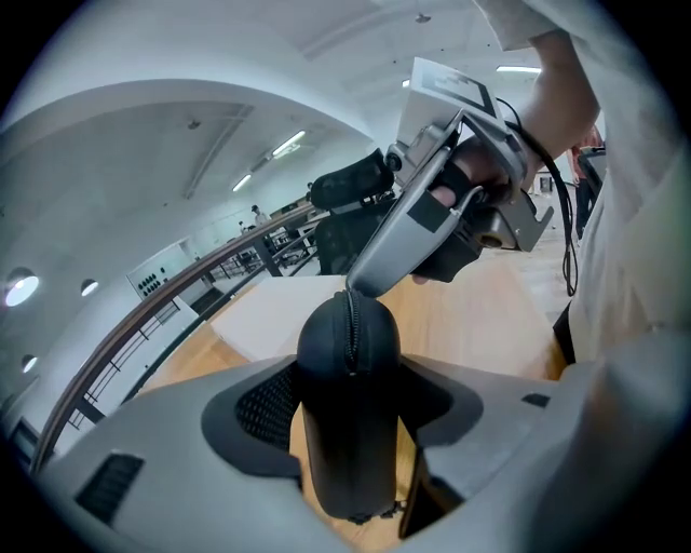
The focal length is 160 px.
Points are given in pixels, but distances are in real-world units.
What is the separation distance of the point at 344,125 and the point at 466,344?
351.8 cm

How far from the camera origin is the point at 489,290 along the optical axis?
250mm

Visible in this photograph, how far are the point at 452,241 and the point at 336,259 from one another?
24.14 inches

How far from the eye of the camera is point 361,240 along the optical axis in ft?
2.12

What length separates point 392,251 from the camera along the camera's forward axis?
0.286 feet

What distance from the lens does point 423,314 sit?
26.9 cm

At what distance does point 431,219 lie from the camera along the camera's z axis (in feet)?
0.26

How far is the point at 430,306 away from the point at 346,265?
45.9 centimetres

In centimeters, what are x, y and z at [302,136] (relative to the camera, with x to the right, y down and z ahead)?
(-110.4, -369.7, 347.9)

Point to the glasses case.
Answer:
(349, 335)

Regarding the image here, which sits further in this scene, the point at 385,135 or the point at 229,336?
the point at 385,135

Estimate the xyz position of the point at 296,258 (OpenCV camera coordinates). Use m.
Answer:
(-1.007, -0.371, 3.322)

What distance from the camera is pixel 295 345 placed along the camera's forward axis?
0.845 feet

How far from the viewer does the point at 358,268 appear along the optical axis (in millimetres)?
95

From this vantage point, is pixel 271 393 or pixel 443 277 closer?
pixel 271 393

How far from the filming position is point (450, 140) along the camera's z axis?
70 mm

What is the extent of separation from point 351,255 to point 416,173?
0.57 m

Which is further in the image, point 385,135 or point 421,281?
point 385,135
